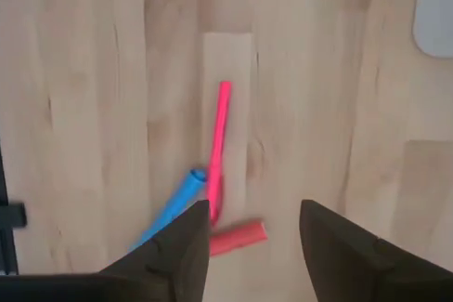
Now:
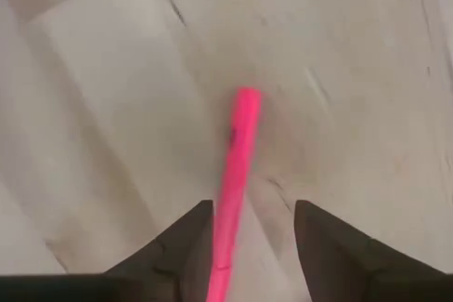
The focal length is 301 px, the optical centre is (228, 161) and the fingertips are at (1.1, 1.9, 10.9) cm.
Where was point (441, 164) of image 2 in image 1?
[335, 167]
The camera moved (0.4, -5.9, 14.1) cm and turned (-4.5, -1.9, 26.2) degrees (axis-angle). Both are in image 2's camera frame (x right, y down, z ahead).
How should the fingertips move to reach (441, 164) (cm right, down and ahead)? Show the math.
Same point in image 1: (335, 167)
Lens distortion: small
Corrected for the turn = (335, 167) rotated by (4.5, 1.9, -26.2) degrees = (333, 93)
Disparity in x = 333 − 441 = -108 px
Pixels from centre = 333 − 228 = 105 px
Depth = (focal length × move right − pixels from centre × move ahead) ÷ disparity = (301 × 0.4 − 105 × 14.1) ÷ (-108) = (120.4 − 1480.5) ÷ (-108) = -1360.1 ÷ (-108) = 12.6 cm
Right of the camera = (x − centre x) × depth ÷ focal length = (441 − 228) × 12.6 ÷ 301 = 8.9 cm
Down from the camera = (y − centre y) × depth ÷ focal length = (164 − 161) × 12.6 ÷ 301 = 0.1 cm
From the fingertips = (right, down, depth) − fingertips = (8.9, 0.1, 12.6) − (1.1, 1.9, 10.9) = (7.8, -1.8, 1.7) cm
If I closed now, would that point be between the fingertips? no
